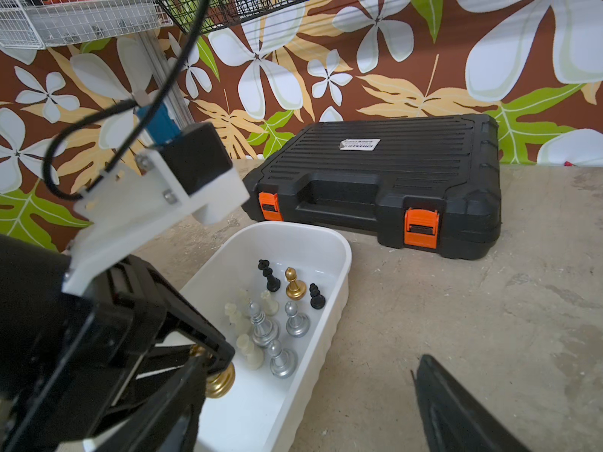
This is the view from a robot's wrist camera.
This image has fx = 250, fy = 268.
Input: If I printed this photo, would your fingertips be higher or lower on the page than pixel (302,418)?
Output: The fingertips are higher in the photo.
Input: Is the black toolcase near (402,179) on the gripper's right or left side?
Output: That's right.
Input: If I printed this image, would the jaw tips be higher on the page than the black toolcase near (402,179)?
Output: No.
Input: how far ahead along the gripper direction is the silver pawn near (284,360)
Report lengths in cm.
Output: About 10.6 cm.
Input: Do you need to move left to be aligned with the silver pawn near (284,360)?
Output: yes
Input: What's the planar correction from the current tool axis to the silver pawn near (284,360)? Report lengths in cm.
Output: Shift 2.6 cm left and 13.6 cm down.
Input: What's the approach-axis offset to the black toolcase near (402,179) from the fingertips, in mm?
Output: Around 250 mm forward.
